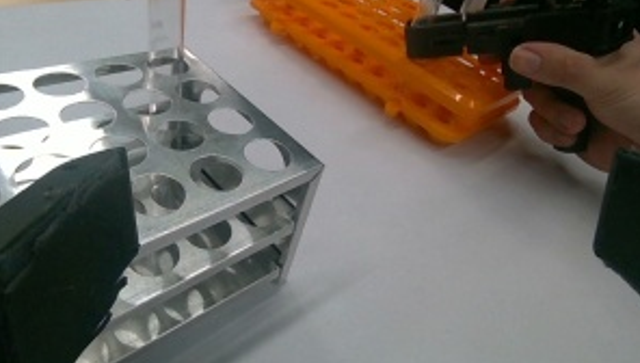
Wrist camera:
estimated depth of pixel x=509, y=137: 39 centimeters
straight-line distance pixel x=597, y=361 to pixel x=303, y=256: 16 centimeters
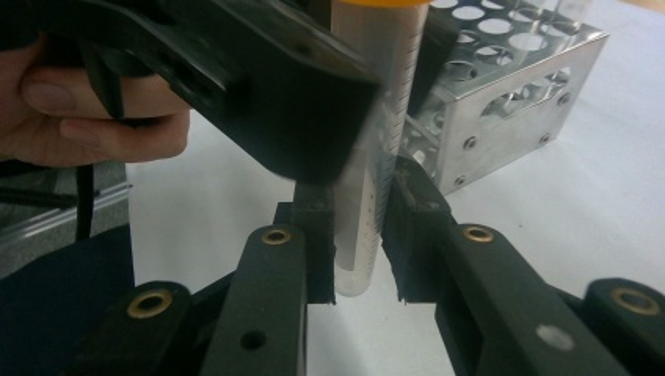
estimated depth of pixel x=450, y=234: 7 centimeters
straight-line distance pixel x=388, y=343 to pixel x=450, y=234: 11 centimeters
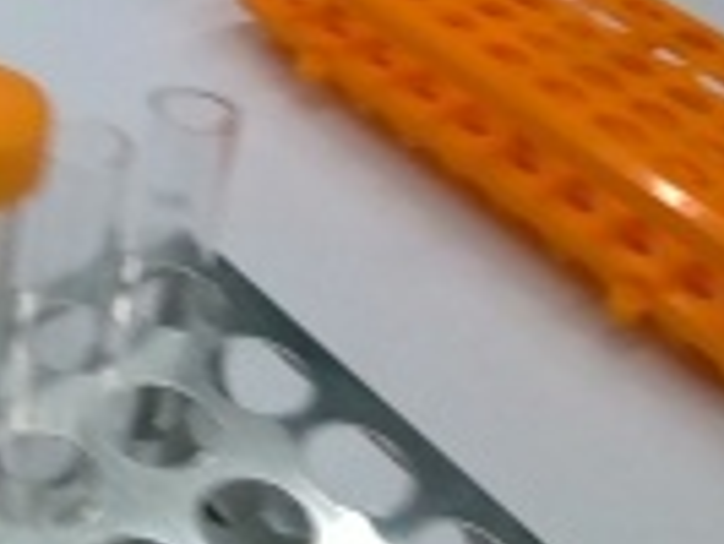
estimated depth of pixel x=204, y=378: 20 centimeters
straight-line distance pixel x=416, y=57 to pixel x=547, y=432: 13 centimeters
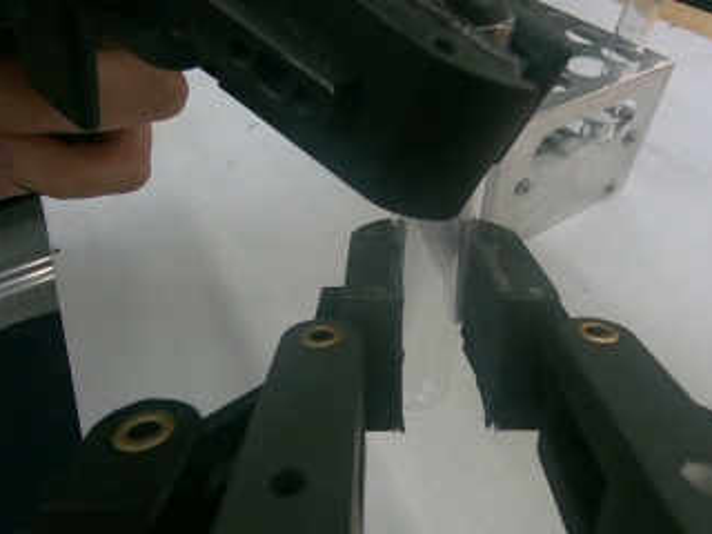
estimated depth of pixel x=481, y=27: 7 centimeters
straight-line distance pixel x=481, y=27 to pixel x=646, y=363: 5 centimeters
